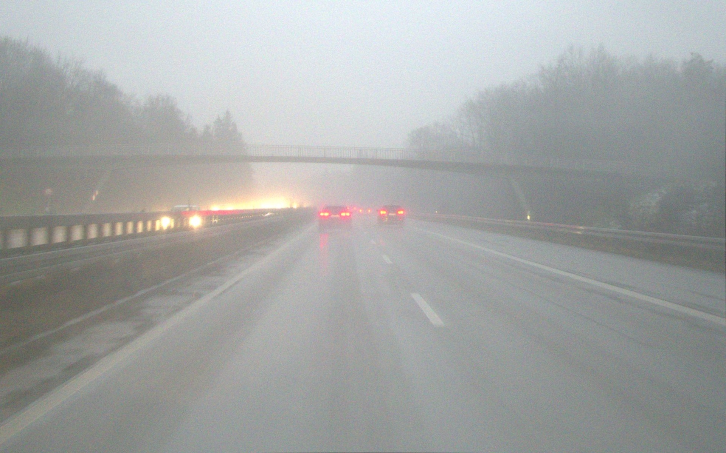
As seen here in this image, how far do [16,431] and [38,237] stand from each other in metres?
10.2

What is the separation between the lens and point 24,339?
13.0 metres

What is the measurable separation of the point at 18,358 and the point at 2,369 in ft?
2.59

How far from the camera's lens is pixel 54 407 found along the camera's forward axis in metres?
9.71

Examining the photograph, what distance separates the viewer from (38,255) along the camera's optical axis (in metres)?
18.6

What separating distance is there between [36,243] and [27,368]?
6.99m

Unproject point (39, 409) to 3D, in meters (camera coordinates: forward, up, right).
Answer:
(9.39, -1.35, -2.33)

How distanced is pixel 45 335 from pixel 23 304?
10.4 feet

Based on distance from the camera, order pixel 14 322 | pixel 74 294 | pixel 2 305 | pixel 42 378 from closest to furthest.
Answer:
pixel 42 378
pixel 14 322
pixel 2 305
pixel 74 294

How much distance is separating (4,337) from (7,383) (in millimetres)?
1776

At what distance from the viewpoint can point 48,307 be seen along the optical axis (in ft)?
53.1

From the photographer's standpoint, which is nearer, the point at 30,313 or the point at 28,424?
the point at 28,424

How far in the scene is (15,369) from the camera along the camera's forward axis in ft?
38.3

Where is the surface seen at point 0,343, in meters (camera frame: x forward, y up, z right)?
(12.34, -1.15, -3.43)

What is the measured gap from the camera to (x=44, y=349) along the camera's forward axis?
12959 mm

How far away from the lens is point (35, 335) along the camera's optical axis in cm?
1316

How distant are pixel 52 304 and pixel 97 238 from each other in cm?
648

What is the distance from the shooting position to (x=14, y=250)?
56.3 ft

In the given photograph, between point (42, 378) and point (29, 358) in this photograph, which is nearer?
point (42, 378)

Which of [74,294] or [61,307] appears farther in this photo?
[74,294]

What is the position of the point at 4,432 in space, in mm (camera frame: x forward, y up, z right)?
(8616, -1393, -2368)

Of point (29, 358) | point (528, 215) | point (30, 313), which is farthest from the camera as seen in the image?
point (528, 215)

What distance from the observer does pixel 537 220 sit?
2640 inches
